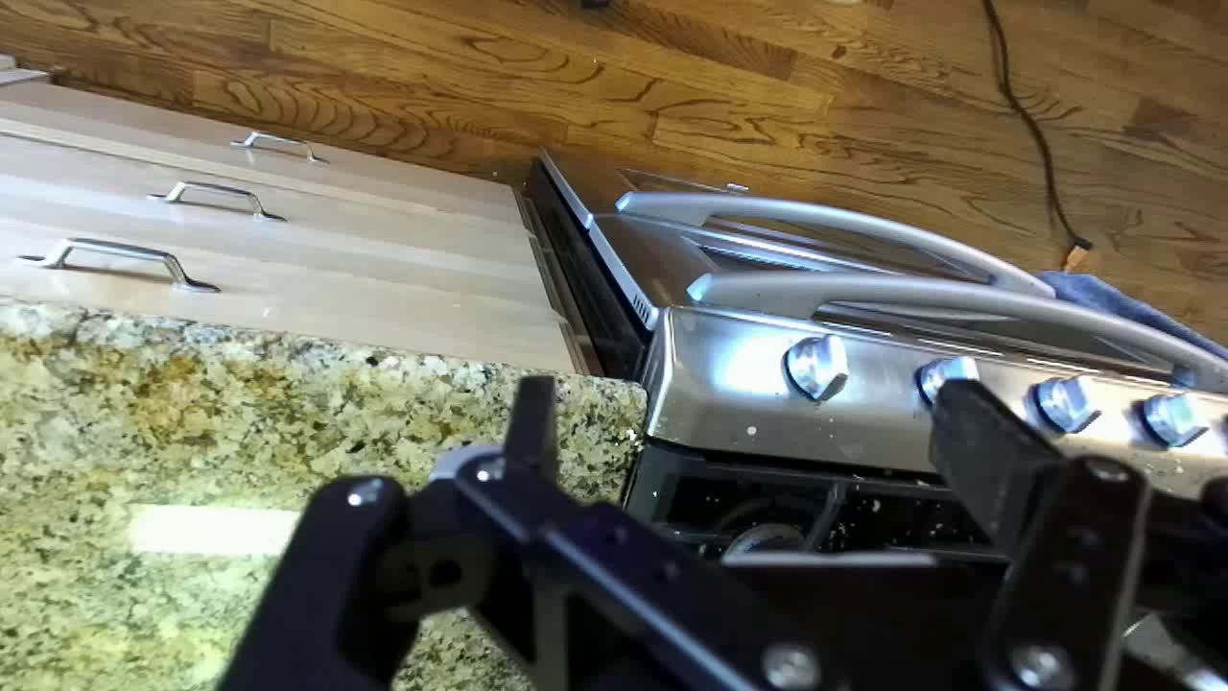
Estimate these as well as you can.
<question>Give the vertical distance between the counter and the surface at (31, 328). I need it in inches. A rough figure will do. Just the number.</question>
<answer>0</answer>
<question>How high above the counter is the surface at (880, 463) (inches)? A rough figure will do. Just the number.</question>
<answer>1</answer>
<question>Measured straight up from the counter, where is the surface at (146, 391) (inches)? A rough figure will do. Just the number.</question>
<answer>0</answer>
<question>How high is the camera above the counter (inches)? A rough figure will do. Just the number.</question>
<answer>17</answer>
